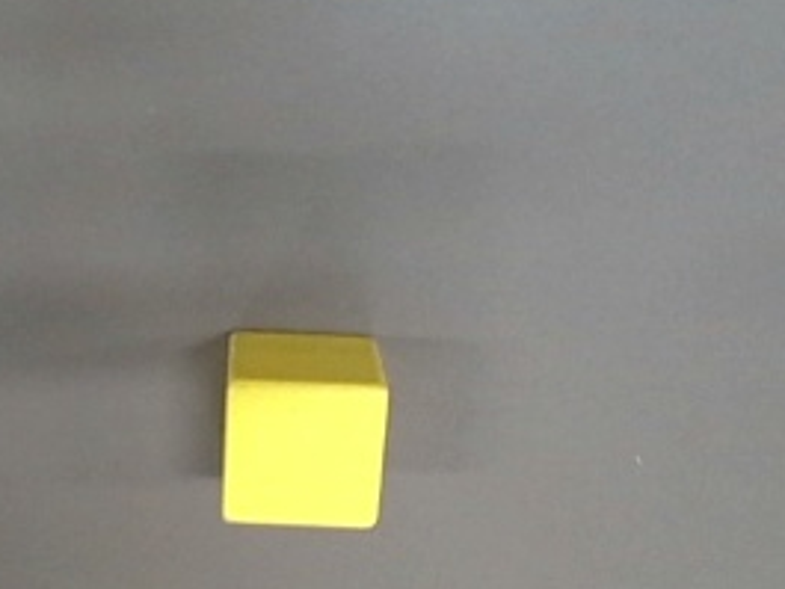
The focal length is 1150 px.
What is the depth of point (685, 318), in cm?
39.4
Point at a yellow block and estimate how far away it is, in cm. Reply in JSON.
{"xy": [306, 406], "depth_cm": 35.6}
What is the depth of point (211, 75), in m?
0.373
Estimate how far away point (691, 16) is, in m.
0.362
